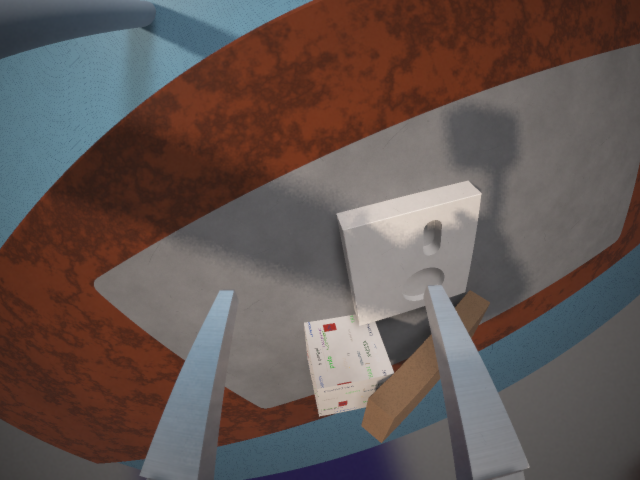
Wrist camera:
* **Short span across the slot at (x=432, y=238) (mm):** 17
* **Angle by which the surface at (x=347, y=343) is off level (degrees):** 90
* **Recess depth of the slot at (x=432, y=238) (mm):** 12
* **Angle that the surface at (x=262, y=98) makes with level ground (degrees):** 0
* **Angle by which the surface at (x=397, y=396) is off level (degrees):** 90
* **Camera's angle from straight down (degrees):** 40
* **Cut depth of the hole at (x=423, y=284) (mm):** 6
